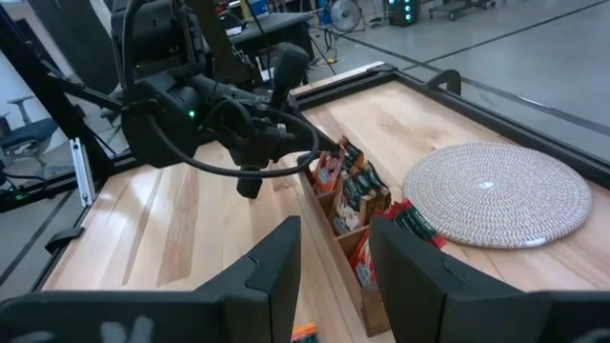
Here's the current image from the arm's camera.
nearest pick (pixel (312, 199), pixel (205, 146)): pixel (312, 199)
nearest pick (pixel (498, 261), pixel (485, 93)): pixel (498, 261)
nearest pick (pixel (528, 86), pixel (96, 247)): pixel (96, 247)
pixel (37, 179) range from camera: 72 cm
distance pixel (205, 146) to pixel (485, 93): 249 cm
